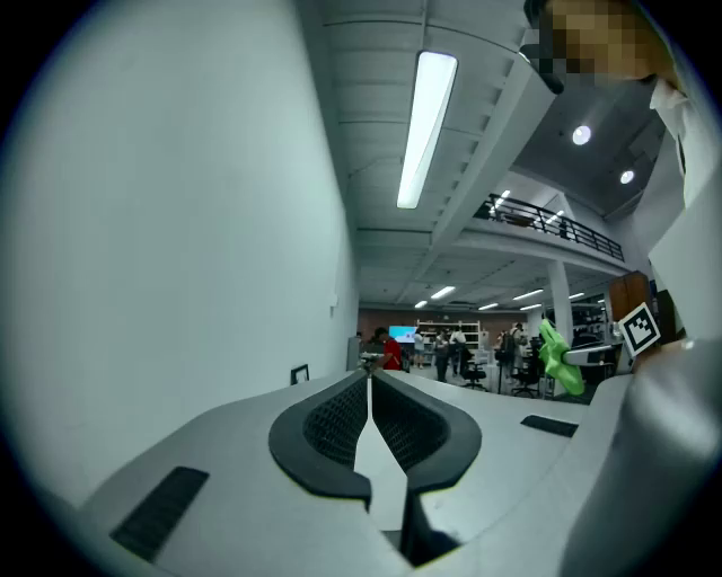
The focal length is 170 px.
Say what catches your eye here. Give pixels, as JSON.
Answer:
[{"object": "cloth", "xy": [556, 354]}]

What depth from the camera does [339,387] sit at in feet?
0.269

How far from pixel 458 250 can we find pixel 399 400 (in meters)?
2.712

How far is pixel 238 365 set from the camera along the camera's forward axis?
341mm

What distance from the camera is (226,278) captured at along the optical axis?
31.1cm

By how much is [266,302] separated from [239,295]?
116 millimetres

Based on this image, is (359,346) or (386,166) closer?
(386,166)

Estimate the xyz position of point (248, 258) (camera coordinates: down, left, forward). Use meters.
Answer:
(-0.081, 0.292, 0.381)

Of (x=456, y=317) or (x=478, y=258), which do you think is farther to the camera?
(x=456, y=317)

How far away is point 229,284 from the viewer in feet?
1.057

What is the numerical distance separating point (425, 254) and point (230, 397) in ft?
9.957

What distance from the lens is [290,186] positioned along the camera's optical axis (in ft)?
1.751

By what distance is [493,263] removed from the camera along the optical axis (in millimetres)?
2947

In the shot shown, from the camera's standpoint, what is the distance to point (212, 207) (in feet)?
0.818

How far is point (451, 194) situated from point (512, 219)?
6.423 feet

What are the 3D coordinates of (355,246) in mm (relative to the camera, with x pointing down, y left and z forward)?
(-611, 108, 2303)

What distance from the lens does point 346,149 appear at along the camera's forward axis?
47.44 inches

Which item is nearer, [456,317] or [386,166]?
[386,166]
